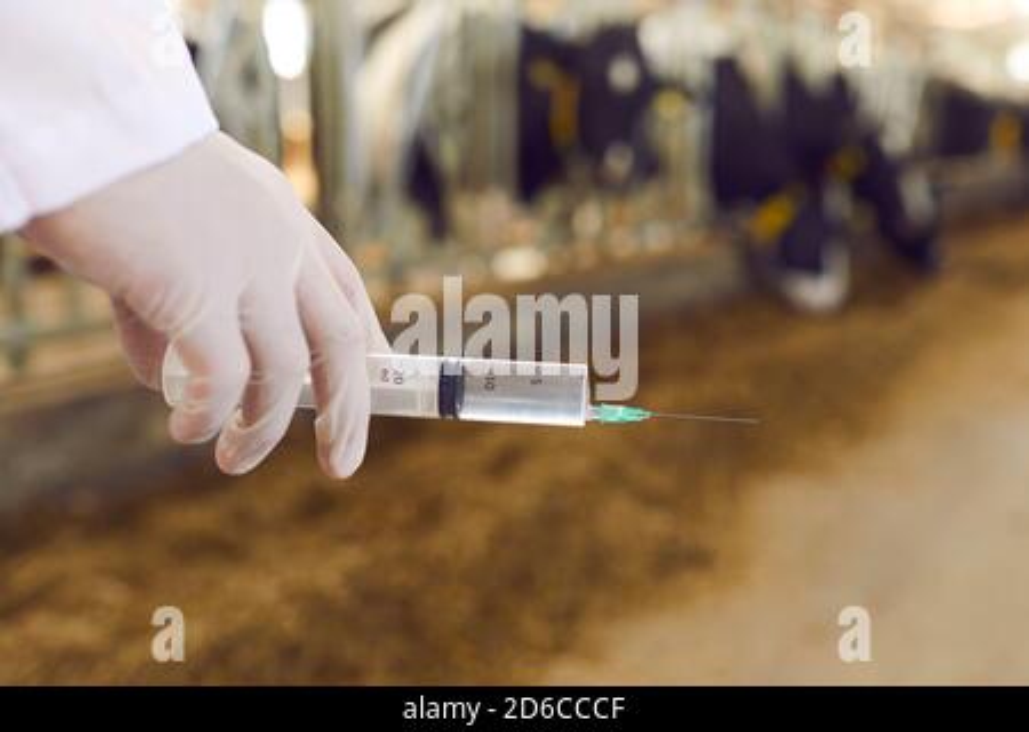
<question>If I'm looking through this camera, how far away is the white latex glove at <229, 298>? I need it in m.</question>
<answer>Depth: 0.559m.</answer>
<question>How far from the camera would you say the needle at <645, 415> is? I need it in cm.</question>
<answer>64.7cm or so.</answer>
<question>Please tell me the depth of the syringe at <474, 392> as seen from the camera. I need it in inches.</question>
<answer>Its depth is about 25.9in.</answer>
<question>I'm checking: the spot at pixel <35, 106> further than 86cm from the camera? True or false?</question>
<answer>False.</answer>
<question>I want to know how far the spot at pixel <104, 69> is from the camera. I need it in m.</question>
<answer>Close to 0.540m.</answer>
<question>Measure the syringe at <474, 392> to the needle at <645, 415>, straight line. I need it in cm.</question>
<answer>roughly 6.5cm</answer>
